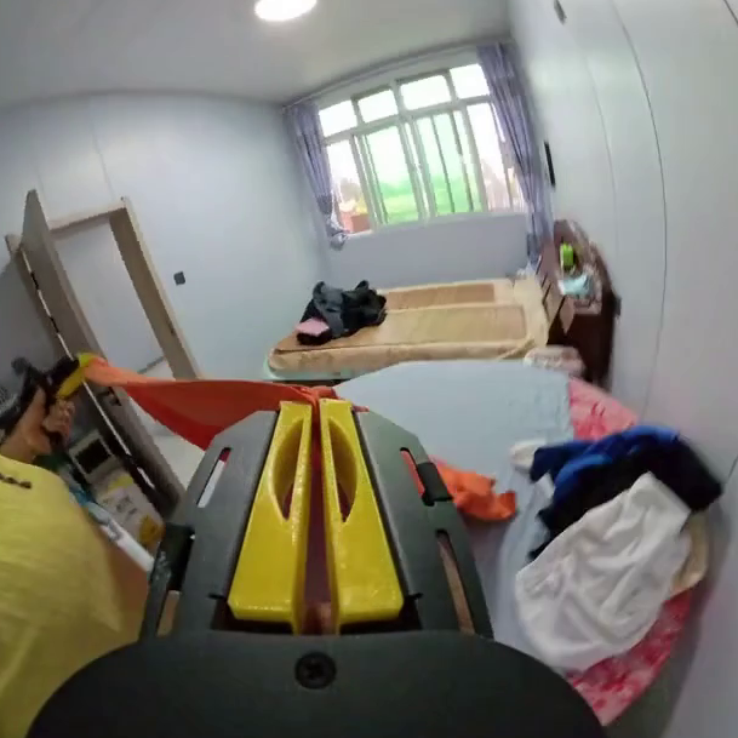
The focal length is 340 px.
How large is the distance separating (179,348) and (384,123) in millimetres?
4112

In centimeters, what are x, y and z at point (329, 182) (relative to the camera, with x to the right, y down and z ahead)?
(-53.2, -283.2, 475.1)

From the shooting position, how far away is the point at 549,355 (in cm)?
199.1

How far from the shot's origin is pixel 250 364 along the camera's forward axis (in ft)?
12.937

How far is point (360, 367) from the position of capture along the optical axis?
2803 millimetres

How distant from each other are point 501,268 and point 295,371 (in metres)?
3.113

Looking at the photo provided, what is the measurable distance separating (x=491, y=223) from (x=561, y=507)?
4395mm

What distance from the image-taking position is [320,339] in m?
3.224

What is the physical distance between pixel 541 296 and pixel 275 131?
4.243 m

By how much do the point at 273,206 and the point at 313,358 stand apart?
261.4cm

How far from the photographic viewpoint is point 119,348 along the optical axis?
2.866 metres

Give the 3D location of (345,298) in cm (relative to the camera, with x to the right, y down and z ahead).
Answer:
(-23.0, -73.2, 349.4)

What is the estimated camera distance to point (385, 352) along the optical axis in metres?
2.714

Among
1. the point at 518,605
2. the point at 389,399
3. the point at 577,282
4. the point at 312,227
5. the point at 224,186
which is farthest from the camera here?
the point at 312,227

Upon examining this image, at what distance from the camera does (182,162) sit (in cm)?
308.4

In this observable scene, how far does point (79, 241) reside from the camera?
243.6 centimetres

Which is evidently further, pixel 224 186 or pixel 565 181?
pixel 224 186

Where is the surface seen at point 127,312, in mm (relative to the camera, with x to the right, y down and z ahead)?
(-2467, -671, 2950)

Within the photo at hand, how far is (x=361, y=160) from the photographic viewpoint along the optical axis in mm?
4573

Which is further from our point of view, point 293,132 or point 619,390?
point 293,132

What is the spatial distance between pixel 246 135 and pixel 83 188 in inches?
94.48

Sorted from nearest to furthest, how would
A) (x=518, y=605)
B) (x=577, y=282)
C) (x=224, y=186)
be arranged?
(x=518, y=605), (x=577, y=282), (x=224, y=186)

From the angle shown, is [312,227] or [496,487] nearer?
[496,487]
